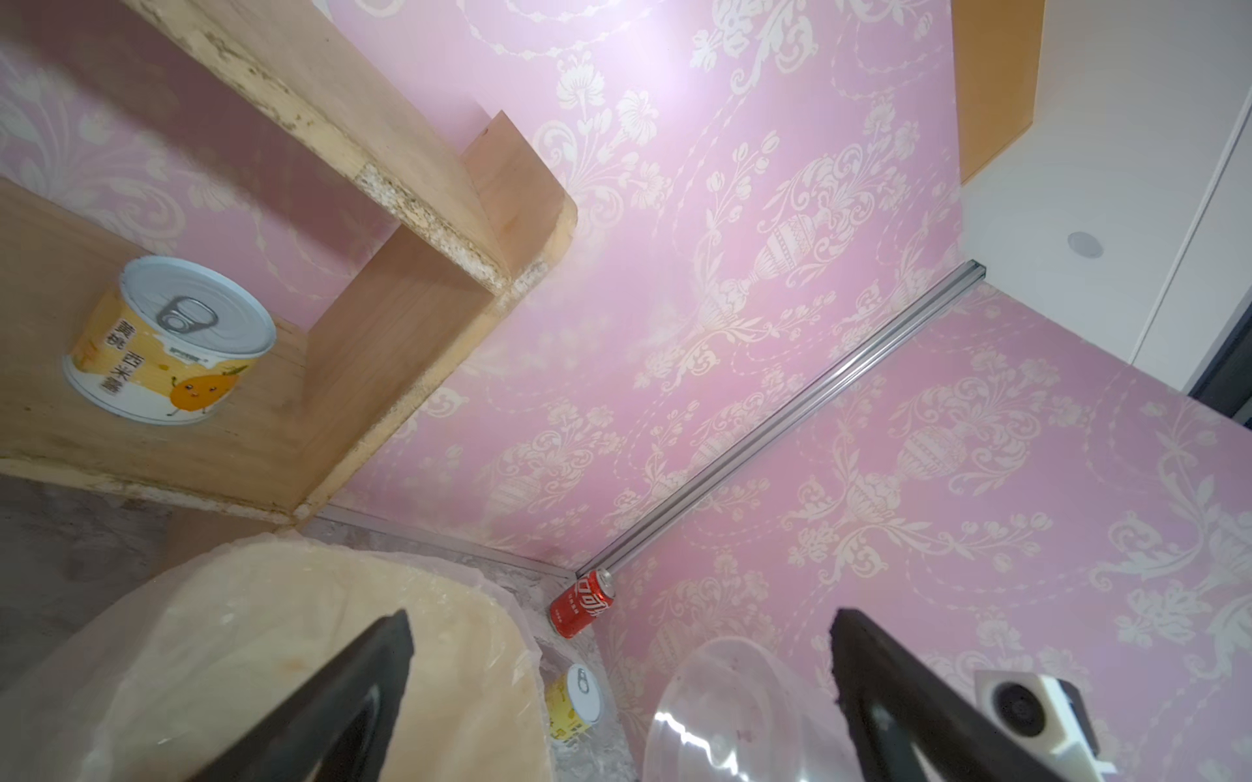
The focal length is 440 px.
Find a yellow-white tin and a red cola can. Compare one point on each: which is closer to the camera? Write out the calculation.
Yellow-white tin: at (169, 339), depth ≈ 23.8 cm
Red cola can: at (581, 601), depth ≈ 74.3 cm
Comparison: 23.8 < 74.3
Closer: yellow-white tin
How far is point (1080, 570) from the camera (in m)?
0.58
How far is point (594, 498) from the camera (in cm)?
82.5
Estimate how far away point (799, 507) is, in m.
0.80
